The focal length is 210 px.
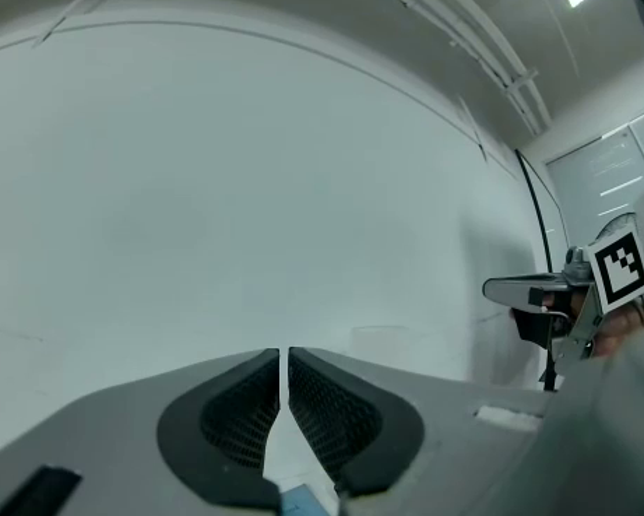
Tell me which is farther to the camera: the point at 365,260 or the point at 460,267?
the point at 460,267

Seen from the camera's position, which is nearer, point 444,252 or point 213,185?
point 213,185

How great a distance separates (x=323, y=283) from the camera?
1.717 feet

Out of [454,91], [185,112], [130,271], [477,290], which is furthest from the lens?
[454,91]

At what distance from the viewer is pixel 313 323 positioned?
49.1cm

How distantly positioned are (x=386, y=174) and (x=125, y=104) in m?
0.878

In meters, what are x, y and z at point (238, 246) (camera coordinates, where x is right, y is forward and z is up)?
(-0.185, 0.442, 0.023)

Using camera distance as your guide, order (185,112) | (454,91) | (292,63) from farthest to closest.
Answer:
(454,91) > (292,63) > (185,112)

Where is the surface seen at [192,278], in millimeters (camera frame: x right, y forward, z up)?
(-266, 385, -48)

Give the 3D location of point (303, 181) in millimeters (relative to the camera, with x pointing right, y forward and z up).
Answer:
(-47, 553, 211)

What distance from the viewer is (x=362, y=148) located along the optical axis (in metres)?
0.696

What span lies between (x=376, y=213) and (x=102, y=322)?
763 millimetres

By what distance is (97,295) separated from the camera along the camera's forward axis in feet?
0.933

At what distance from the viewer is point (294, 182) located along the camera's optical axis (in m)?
0.539

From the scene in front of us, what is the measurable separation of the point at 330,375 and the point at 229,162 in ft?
1.754

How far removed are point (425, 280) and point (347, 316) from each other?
0.345 m

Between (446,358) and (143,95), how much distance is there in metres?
1.327

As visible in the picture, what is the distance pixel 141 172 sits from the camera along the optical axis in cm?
36.0

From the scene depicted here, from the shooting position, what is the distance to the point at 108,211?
0.315 meters

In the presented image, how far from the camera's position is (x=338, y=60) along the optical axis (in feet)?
2.623

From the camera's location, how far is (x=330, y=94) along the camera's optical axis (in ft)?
2.286

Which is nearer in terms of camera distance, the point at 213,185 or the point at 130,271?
the point at 130,271

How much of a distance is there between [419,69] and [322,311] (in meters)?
2.053
